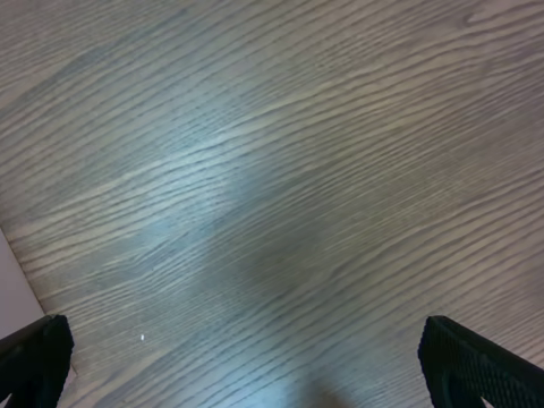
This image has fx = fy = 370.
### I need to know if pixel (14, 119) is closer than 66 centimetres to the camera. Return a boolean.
True

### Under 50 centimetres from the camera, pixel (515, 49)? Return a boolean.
True

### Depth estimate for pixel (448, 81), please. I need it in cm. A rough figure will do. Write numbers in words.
Thirty-seven centimetres.

